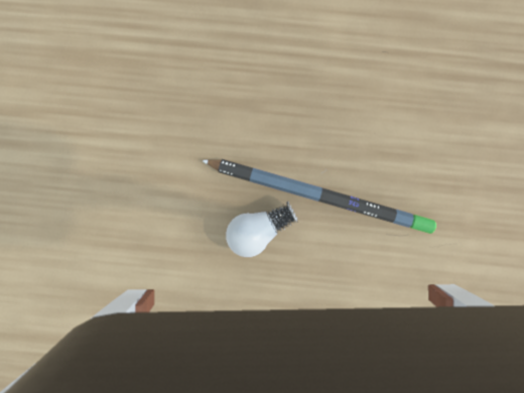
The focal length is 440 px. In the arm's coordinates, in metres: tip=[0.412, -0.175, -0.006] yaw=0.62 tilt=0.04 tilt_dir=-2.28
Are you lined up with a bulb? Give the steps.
Bulb: pixel (257, 230)
Spot straight below the gripper: (287, 246)
Error right in the image ≈ -0.015 m
Error up in the image ≈ 0.012 m
Image right, in the arm's axes = (cos(yaw), sin(yaw)) = (cos(0.62), sin(0.62)) = (0.814, 0.581)
Image up, in the arm's axes = (-sin(yaw), cos(yaw)) = (-0.581, 0.814)
Move = error right × image right + error up × image up = -0.015 × (0.814, 0.581) + 0.012 × (-0.581, 0.814) = (-0.019, 0.001) m
Target = tip + move = (0.412, -0.175) + (-0.019, 0.001) = (0.393, -0.174) m
Length of the move = √((-0.019)² + 0.001²) = 0.019 m
Lined up (within 0.02 m)? 0.019 < 0.02, so yes
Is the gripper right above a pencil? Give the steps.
Pencil: pixel (323, 195)
Spot straight below the gripper: (287, 246)
Error right in the image ≈ 0.018 m
Error up in the image ≈ 0.027 m
Image right, in the arm's axes = (cos(yaw), sin(yaw)) = (cos(0.62), sin(0.62)) = (0.814, 0.581)
Image up, in the arm's axes = (-sin(yaw), cos(yaw)) = (-0.581, 0.814)
Move = error right × image right + error up × image up = 0.018 × (0.814, 0.581) + 0.027 × (-0.581, 0.814) = (-0.001, 0.032) m
Target = tip + move = (0.412, -0.175) + (-0.001, 0.032) = (0.411, -0.143) m
Length of the move = √((-0.001)² + 0.032²) = 0.032 m
Lined up (within 0.02 m)? 0.032 ≥ 0.02, so no
